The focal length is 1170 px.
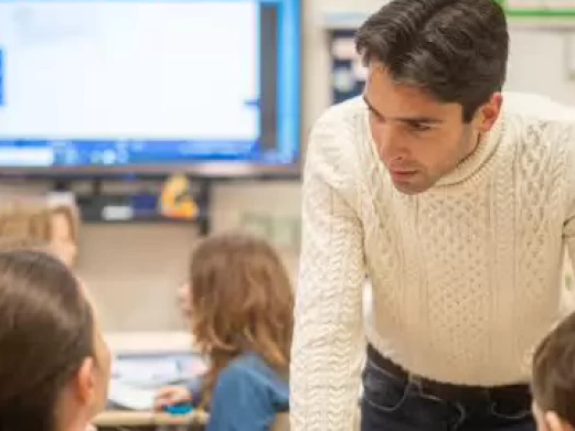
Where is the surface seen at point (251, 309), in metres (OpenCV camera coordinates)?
(-0.08, 0.21, 2.58)

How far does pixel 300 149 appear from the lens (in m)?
3.81

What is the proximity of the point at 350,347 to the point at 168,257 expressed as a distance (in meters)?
2.42

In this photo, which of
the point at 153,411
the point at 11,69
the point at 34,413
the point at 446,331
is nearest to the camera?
the point at 34,413

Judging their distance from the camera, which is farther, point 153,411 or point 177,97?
point 177,97

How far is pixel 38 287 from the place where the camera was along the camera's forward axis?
138cm

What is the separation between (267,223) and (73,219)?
2.73ft

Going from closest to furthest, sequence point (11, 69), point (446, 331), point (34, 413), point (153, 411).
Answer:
point (34, 413) → point (446, 331) → point (153, 411) → point (11, 69)

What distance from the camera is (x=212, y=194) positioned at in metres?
3.91

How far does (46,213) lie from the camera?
3187 millimetres

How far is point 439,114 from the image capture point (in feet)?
4.62

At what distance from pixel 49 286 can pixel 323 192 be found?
0.41 m

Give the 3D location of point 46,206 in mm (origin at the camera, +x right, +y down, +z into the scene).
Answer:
(-688, -25, 3345)

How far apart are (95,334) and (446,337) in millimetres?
505

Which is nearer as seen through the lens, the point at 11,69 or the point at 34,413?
the point at 34,413

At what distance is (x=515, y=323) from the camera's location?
1.66 metres

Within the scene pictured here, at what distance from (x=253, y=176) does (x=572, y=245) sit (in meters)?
2.23

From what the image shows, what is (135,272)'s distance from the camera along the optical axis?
12.9 ft

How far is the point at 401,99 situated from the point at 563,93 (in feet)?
8.92

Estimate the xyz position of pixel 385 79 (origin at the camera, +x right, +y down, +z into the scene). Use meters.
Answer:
(0.12, -0.16, 1.40)

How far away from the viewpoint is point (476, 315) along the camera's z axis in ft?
5.37

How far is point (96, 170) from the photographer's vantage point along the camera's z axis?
12.3 ft

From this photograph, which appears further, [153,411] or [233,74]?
[233,74]
